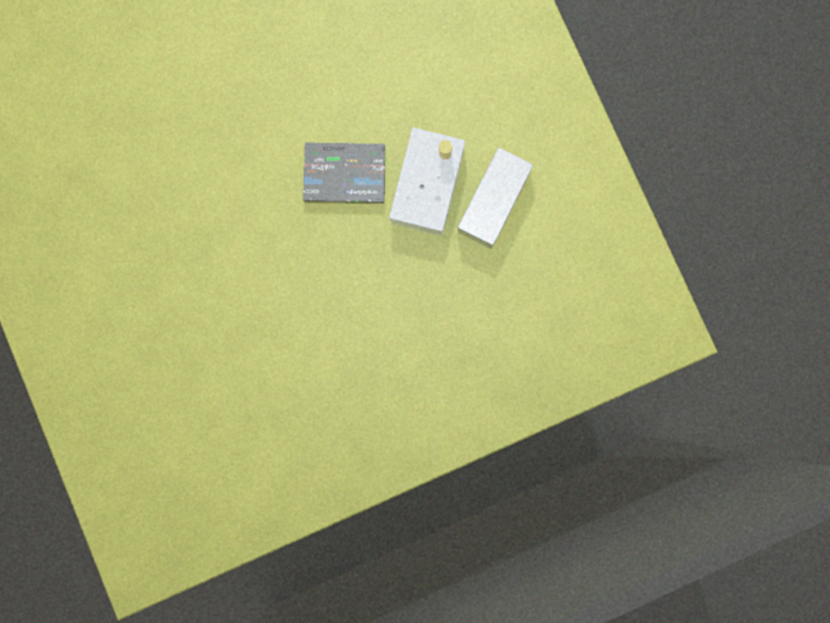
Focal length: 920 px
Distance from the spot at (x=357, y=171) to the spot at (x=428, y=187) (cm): 10.0
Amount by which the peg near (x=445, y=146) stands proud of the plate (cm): 3.2
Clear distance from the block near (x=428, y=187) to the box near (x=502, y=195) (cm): 1.9
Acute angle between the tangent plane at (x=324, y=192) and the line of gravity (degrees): 90
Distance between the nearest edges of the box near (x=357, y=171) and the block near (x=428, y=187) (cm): 1.5
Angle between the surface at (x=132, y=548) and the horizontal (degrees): 0
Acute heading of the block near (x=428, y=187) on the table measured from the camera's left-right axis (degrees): 76
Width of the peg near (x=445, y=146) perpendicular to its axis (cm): 1.8
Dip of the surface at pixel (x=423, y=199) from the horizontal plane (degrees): 0
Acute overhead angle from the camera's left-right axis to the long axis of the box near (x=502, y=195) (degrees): 63
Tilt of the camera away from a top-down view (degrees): 6
